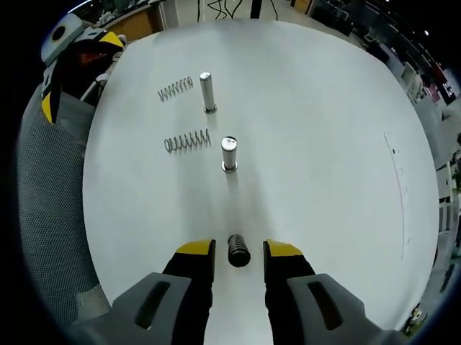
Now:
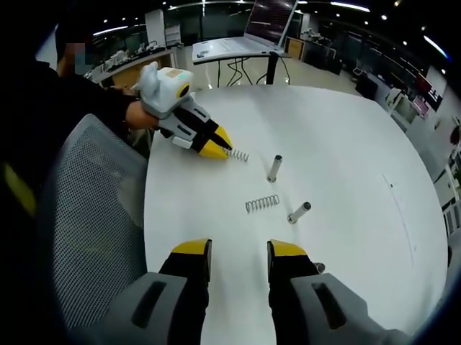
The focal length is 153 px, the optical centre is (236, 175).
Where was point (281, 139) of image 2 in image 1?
[242, 65]
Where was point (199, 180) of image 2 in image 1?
[132, 118]
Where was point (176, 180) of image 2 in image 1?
[113, 123]
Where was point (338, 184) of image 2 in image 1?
[318, 127]
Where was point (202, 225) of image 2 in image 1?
[124, 170]
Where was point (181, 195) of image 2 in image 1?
[113, 138]
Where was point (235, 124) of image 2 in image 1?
[189, 54]
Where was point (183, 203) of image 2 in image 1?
[113, 147]
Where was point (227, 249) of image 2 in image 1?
[145, 200]
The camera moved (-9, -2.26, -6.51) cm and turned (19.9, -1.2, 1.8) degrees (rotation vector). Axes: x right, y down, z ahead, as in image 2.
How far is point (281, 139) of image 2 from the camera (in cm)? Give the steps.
In image 1: (242, 65)
Lens distortion: too large to triangulate
Estimated depth ~ 32.4 cm
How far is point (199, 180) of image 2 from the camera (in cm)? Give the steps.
In image 1: (132, 118)
Lens distortion: too large to triangulate
Estimated depth ~ 26.5 cm
